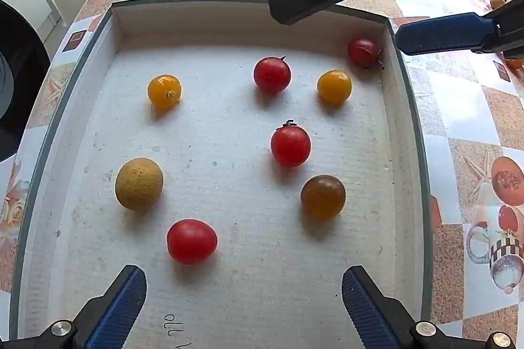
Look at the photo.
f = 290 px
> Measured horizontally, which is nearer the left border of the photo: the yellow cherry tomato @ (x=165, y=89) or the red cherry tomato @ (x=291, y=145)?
the yellow cherry tomato
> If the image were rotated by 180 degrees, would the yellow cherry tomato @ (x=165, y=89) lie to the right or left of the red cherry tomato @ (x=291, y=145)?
right
